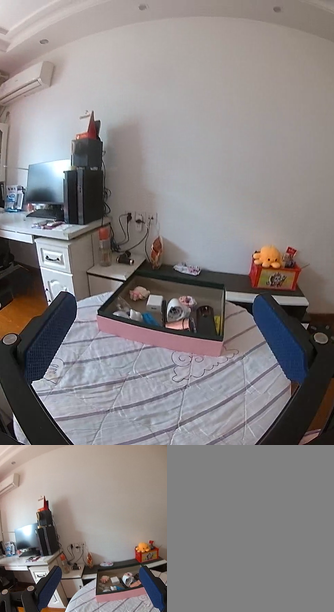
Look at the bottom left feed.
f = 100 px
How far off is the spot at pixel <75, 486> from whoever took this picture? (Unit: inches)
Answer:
59.7 in
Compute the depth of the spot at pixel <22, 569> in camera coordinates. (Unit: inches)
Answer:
43.2 in
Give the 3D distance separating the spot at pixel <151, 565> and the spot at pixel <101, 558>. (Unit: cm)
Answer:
73.6 cm
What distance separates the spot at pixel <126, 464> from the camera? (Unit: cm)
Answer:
138.8 cm
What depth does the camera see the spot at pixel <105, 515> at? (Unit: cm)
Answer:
146.8 cm
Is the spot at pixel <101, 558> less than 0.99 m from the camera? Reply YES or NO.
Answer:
NO
